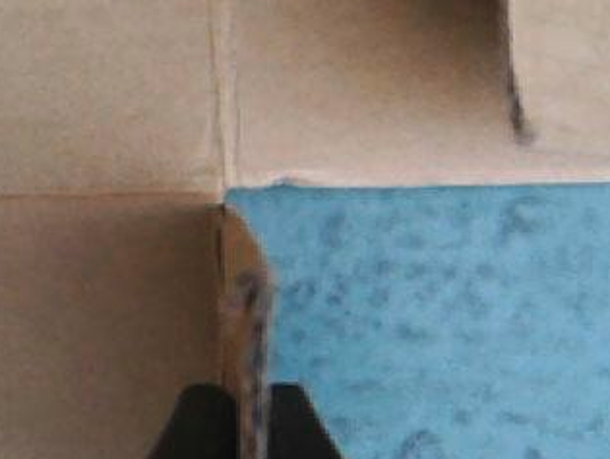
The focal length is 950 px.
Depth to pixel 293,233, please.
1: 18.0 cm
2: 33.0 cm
1: 18.0 cm
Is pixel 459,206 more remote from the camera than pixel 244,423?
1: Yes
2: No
1: Yes
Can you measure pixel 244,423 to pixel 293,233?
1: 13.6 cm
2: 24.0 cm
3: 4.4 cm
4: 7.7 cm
4: 7.7 cm
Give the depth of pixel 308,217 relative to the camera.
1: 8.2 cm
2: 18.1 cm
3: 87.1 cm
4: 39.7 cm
2: 18.1 cm
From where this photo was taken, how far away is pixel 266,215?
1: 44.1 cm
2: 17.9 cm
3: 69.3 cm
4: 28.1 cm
2: 17.9 cm
